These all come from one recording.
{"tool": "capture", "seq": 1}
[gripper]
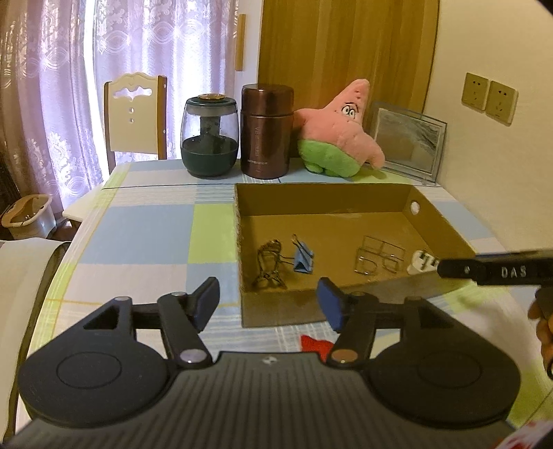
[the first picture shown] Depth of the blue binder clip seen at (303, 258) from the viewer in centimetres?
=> 33.9 cm.
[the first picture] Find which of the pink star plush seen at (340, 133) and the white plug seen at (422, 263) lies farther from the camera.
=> The pink star plush.
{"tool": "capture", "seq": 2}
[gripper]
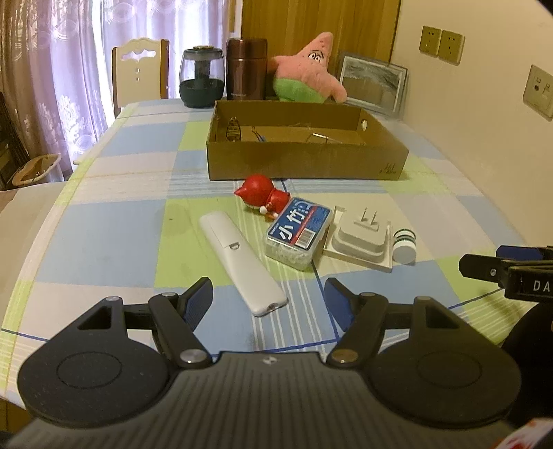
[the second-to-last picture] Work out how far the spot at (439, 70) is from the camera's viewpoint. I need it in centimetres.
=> 52.8 cm.
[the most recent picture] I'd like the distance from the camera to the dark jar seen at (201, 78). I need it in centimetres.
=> 59.1 cm.
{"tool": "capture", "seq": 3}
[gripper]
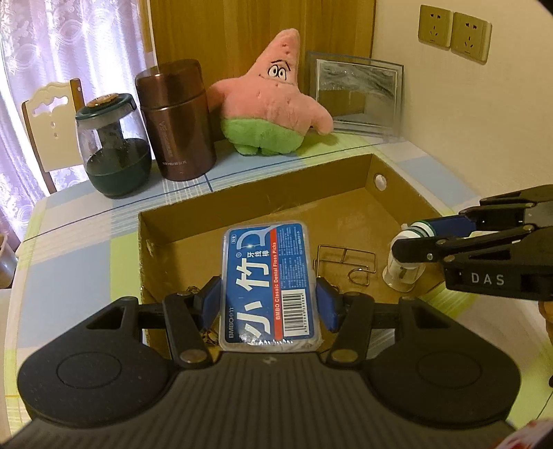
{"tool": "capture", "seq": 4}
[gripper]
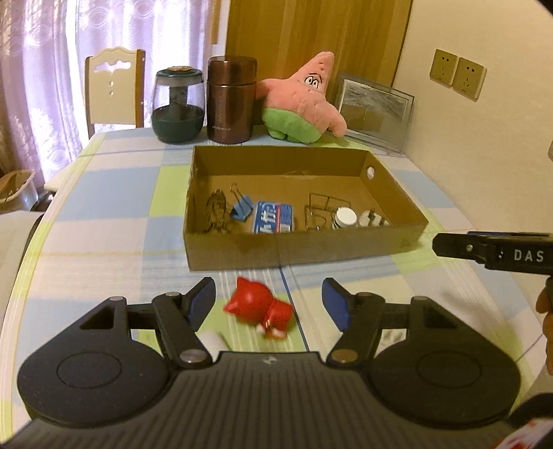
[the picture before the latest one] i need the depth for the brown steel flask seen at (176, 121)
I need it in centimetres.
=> 36.0 cm.
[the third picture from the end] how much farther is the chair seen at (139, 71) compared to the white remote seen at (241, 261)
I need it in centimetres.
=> 78.7 cm.
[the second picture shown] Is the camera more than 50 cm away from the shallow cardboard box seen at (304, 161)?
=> No.
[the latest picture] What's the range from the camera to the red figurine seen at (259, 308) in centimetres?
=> 24.4 cm.
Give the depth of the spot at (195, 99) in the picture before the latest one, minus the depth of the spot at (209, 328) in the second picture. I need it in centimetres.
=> 14.3 cm.
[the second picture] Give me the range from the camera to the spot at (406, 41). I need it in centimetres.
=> 58.7 cm.
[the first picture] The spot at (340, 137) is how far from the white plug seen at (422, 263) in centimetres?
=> 30.3 cm.
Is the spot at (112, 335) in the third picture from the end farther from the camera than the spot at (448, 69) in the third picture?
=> No.
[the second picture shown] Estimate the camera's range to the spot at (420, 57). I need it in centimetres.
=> 55.0 cm.
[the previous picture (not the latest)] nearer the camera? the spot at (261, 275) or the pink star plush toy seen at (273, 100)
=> The spot at (261, 275).
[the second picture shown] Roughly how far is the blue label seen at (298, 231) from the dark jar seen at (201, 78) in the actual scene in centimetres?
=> 53.8 cm.
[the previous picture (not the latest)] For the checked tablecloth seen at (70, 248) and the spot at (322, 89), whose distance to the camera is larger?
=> The spot at (322, 89).
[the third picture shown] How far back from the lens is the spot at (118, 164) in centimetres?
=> 35.9 cm.
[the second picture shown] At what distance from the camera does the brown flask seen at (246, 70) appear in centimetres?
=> 58.1 cm.
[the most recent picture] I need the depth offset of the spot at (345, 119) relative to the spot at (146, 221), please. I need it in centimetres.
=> 29.1 cm.
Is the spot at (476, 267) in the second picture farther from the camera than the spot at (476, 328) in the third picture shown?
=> No.
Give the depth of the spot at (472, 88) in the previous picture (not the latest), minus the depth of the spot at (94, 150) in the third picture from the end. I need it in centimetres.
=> -11.5 cm.
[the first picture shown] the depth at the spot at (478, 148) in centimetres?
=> 45.8 cm.
